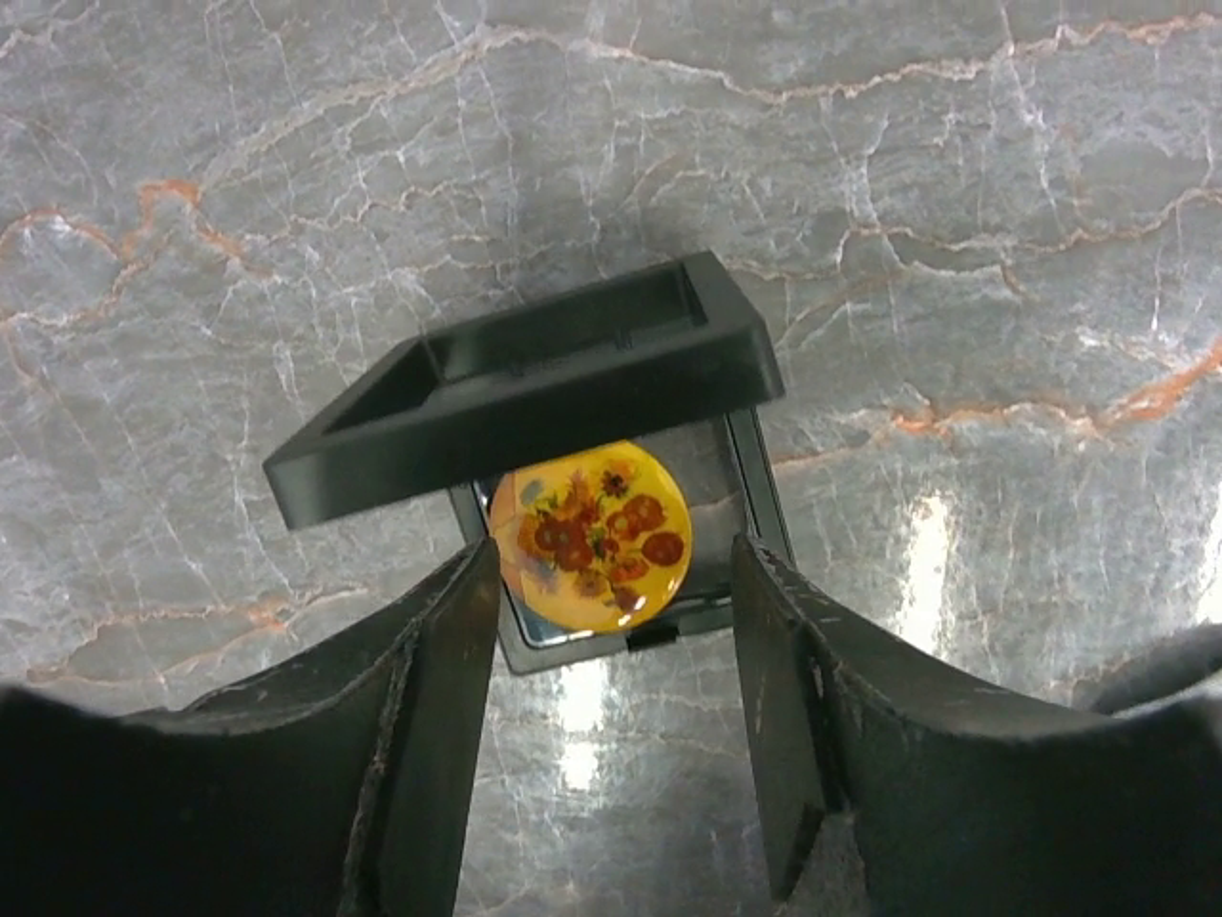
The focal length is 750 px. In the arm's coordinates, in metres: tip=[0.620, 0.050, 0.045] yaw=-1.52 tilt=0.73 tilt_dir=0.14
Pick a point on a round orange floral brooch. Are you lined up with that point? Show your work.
Round orange floral brooch: pixel (590, 535)
Spot straight below the gripper: (616, 545)
Gap right in the image ≈ -0.006 m
Gap up in the image ≈ 0.001 m
Image right, in the arm's axes = (cos(yaw), sin(yaw)) = (cos(-1.52), sin(-1.52)) = (0.051, -0.999)
Image up, in the arm's axes = (-sin(yaw), cos(yaw)) = (0.999, 0.051)
Move = gap right × image right + gap up × image up = -0.006 × (0.051, -0.999) + 0.001 × (0.999, 0.051) = (0.001, 0.006) m
New position = tip + move = (0.620, 0.050) + (0.001, 0.006) = (0.621, 0.056) m
Distance to move = √(0.001² + 0.006²) = 0.006 m
Lined up (within 0.02 m)? 0.006 < 0.02, so yes
